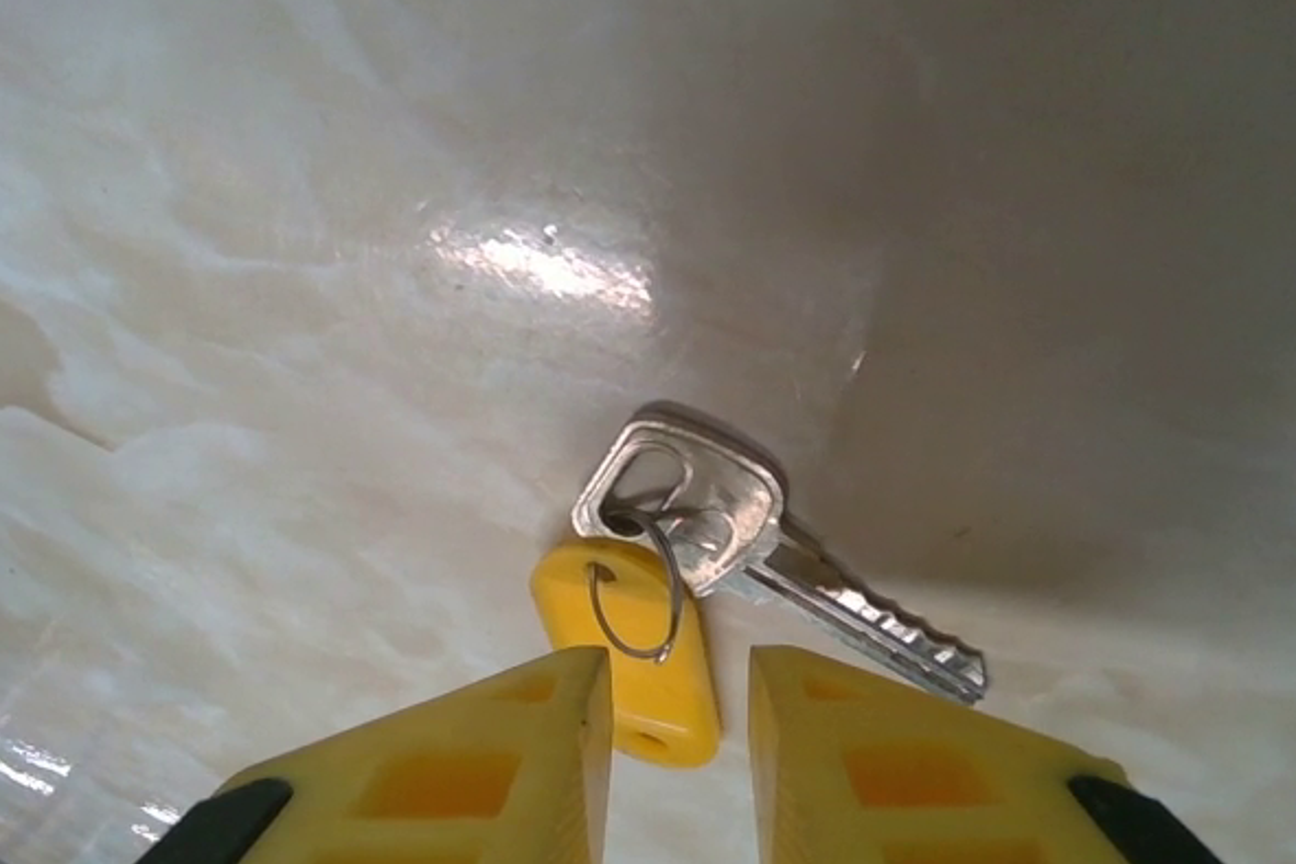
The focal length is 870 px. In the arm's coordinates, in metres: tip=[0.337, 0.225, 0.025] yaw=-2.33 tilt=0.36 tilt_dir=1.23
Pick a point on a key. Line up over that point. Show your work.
Key: at (718, 509)
Where the gripper would land: (721, 583)
Gap right in the image ≈ 0.000 m
Gap up in the image ≈ 0.012 m
Image right, in the arm's axes = (cos(yaw), sin(yaw)) = (cos(-2.33), sin(-2.33)) = (-0.688, -0.725)
Image up, in the arm's axes = (-sin(yaw), cos(yaw)) = (0.725, -0.688)
Move = gap right × image right + gap up × image up = 0.000 × (-0.688, -0.725) + 0.012 × (0.725, -0.688) = (0.009, -0.008) m
Target = tip + move = (0.337, 0.225) + (0.009, -0.008) = (0.346, 0.217) m
Length of the move = √(0.009² + (-0.008)²) = 0.012 m
Already lined up (within 0.02 m)? 0.012 < 0.02, so yes
